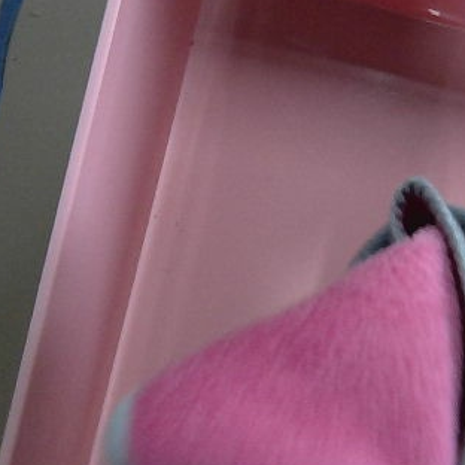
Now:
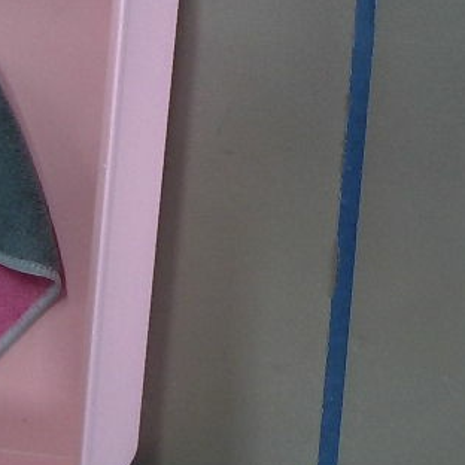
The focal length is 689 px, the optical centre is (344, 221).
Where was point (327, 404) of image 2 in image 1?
out of view
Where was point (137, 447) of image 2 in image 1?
out of view
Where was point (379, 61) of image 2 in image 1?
out of view
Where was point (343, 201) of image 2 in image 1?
out of view
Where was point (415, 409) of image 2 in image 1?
out of view
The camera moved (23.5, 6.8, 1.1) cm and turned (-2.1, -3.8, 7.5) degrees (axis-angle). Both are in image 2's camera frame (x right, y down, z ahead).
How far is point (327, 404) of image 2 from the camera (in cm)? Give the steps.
Same point in image 1: out of view, so can't triangulate
Estimated depth ~ 35.1 cm
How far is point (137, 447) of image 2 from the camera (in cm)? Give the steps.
Same point in image 1: out of view, so can't triangulate
Estimated depth ~ 35.3 cm
